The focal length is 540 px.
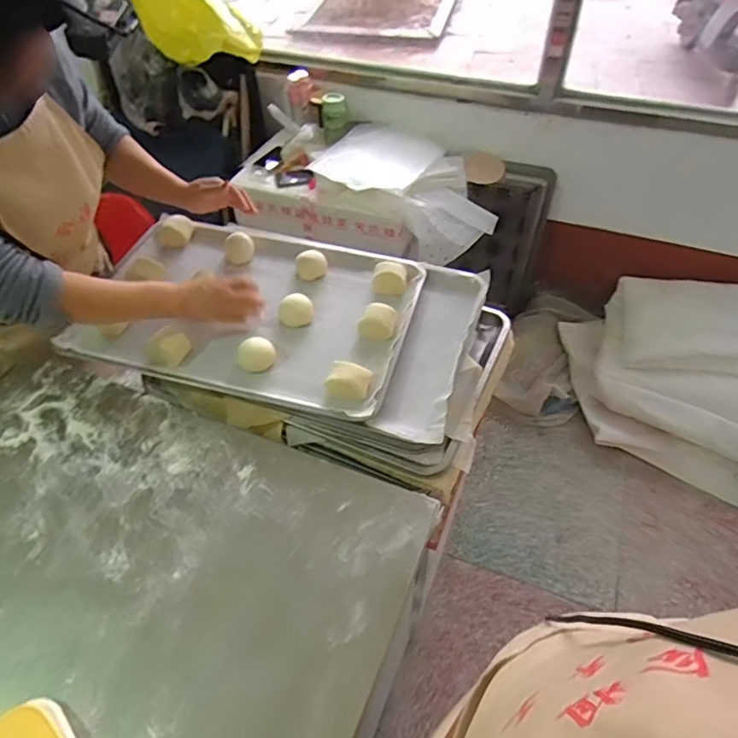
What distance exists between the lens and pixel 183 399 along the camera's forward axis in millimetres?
948

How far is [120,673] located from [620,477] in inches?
56.66

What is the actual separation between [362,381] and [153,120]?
4.882 feet

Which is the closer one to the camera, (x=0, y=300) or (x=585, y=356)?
(x=0, y=300)

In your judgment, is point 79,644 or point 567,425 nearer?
point 79,644

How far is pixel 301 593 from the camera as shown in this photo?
0.690m

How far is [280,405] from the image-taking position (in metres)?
0.850

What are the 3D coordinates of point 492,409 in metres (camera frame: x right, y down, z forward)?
(0.408, 0.134, 1.780)

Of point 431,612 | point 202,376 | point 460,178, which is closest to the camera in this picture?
point 202,376

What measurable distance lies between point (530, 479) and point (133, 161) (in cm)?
132.7

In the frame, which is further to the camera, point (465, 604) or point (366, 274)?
point (465, 604)

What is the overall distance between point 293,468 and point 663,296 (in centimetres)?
145.0

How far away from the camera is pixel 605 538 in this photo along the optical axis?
1506 millimetres

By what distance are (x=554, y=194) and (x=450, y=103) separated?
0.459 m

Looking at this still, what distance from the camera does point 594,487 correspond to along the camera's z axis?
1.606 meters

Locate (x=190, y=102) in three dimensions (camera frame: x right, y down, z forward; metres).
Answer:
(-0.576, -0.859, 1.733)

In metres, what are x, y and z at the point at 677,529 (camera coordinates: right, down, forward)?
(0.870, 0.451, 1.517)

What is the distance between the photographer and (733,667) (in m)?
0.239

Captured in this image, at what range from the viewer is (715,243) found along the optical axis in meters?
1.707

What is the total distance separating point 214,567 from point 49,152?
645 millimetres

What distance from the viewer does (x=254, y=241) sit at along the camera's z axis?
1.111 m

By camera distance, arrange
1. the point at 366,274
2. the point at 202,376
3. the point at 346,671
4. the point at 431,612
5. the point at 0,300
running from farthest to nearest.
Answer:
the point at 431,612 → the point at 366,274 → the point at 202,376 → the point at 0,300 → the point at 346,671

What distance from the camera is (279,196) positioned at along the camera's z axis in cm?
164.4
